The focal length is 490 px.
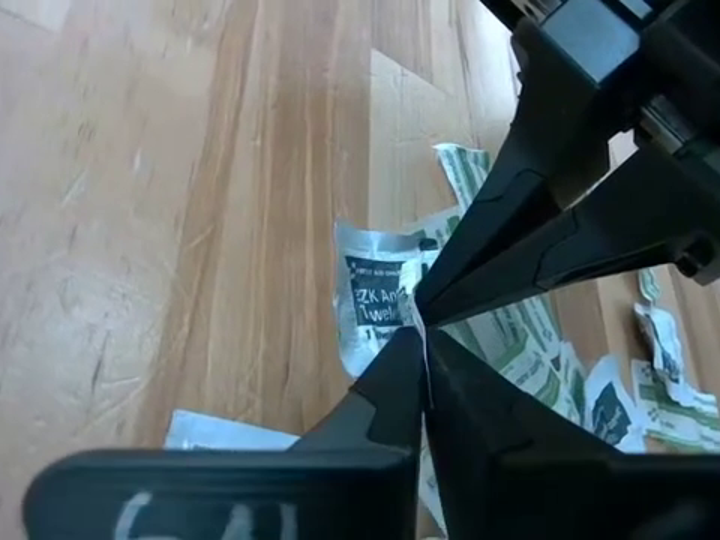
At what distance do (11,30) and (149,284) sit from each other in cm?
6.0

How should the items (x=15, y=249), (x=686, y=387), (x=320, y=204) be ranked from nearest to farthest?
(x=15, y=249) → (x=320, y=204) → (x=686, y=387)

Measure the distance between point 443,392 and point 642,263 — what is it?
0.082 meters

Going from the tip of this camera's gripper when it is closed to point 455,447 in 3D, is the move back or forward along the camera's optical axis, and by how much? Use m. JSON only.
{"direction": "back", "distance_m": 0.033}

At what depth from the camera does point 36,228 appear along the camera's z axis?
94 millimetres

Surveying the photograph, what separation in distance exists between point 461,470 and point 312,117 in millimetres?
110

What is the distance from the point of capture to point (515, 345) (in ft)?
0.532

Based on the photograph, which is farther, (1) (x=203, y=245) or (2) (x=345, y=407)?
(1) (x=203, y=245)

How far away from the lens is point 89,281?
9.7cm

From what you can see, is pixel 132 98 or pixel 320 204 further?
pixel 320 204

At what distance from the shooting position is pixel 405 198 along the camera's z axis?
0.159 m

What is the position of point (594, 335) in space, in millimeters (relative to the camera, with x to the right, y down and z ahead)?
(100, 28, 202)

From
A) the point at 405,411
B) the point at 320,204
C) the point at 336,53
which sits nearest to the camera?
the point at 405,411

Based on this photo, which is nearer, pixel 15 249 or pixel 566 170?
pixel 15 249

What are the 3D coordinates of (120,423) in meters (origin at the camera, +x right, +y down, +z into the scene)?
(-0.044, 0.029, 0.091)

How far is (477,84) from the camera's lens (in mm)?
214

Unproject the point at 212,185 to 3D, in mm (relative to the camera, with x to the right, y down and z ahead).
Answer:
(-36, -21, 120)

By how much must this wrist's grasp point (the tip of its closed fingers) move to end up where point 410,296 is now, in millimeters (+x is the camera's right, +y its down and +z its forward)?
(0, -12, 31)

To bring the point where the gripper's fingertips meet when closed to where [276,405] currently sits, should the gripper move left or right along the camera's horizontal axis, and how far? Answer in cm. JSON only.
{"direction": "left", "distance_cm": 3.4}

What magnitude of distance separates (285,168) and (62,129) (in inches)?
2.05

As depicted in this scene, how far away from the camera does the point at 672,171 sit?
94 millimetres

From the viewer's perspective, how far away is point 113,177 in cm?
10.6

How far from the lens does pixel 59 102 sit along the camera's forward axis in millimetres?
105

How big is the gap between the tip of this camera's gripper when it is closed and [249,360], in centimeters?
4.0

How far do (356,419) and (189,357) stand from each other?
5.1cm

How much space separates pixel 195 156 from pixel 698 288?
12.27 inches

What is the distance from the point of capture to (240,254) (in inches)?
4.64
